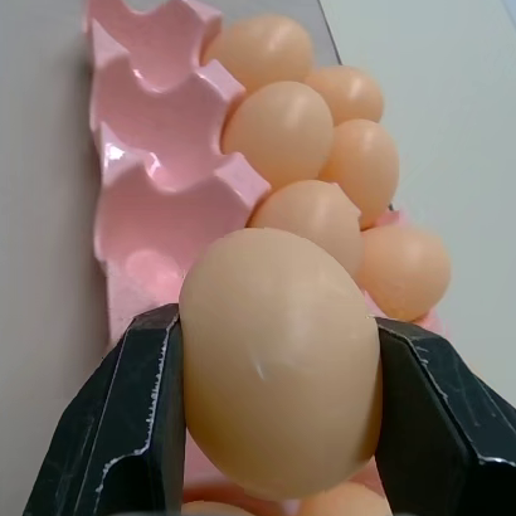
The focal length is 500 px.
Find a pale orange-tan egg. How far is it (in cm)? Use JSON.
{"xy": [278, 359], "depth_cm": 7.8}
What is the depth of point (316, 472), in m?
0.08
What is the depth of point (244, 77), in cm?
19.6
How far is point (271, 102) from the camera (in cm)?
17.8
